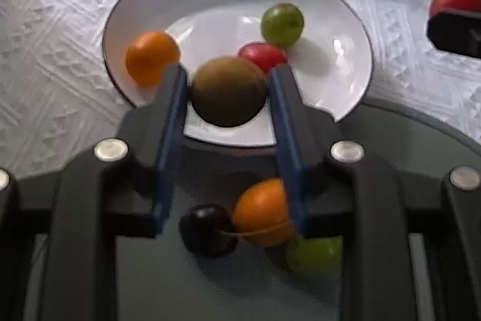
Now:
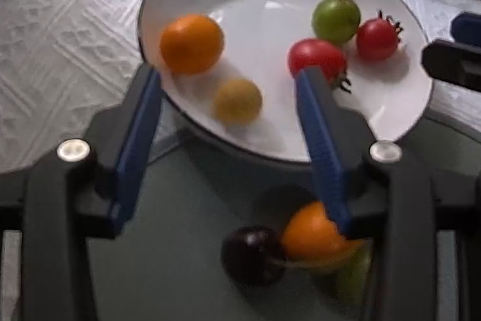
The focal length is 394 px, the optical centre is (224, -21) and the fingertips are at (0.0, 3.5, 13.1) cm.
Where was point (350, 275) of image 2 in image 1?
[296, 246]
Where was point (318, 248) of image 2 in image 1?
[263, 221]
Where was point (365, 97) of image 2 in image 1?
[310, 91]
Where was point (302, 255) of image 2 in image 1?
[250, 227]
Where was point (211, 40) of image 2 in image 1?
[168, 52]
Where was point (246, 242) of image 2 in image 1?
[197, 216]
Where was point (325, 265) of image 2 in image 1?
[271, 236]
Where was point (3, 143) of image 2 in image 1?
out of view
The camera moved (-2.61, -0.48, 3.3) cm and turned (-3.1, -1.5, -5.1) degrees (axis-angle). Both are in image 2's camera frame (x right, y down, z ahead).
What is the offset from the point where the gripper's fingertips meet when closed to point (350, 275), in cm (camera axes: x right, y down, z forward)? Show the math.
Same point in image 1: (296, 246)
Lens distortion: too large to triangulate
Estimated depth ≈ 12.2 cm
Right of the camera ≈ 5.2 cm
Down from the camera ≈ 12.2 cm
From the fingertips = (right, down, depth) - fingertips = (5.2, 12.2, 12.2) - (0.0, 3.5, 13.1) = (5.2, 8.7, -0.9) cm
Between the fingers? no
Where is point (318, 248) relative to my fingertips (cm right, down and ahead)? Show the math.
Same point in image 1: (263, 221)
Lens distortion: too large to triangulate
Estimated depth ≈ 12.7 cm
Right of the camera ≈ 3.8 cm
Down from the camera ≈ 10.7 cm
From the fingertips = (right, down, depth) - fingertips = (3.8, 10.7, 12.7) - (0.0, 3.5, 13.1) = (3.8, 7.2, -0.4) cm
Between the fingers? no
